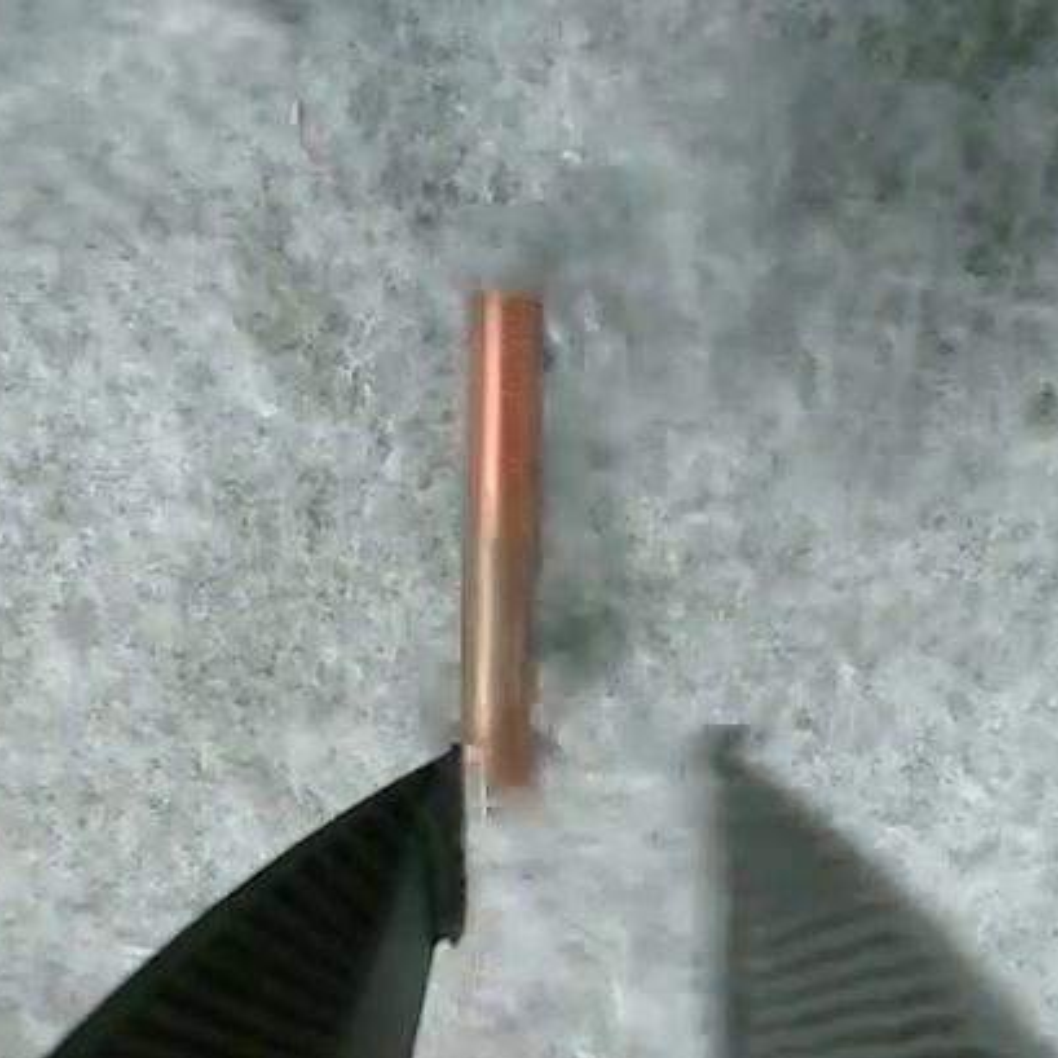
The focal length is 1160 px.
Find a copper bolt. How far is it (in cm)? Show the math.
Location: (505, 381)
Edges: (463, 543), (538, 545)
Size in the image = sqrt((538 - 463)^2 + (545 - 543)^2) = 75 px
Real size: about 1.1 cm
Distance = focal length * real size / size in the image = 1160 * 1.1 / 75 = 17.0 cm
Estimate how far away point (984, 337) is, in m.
0.160
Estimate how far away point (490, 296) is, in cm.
15.2
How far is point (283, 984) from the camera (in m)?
0.098
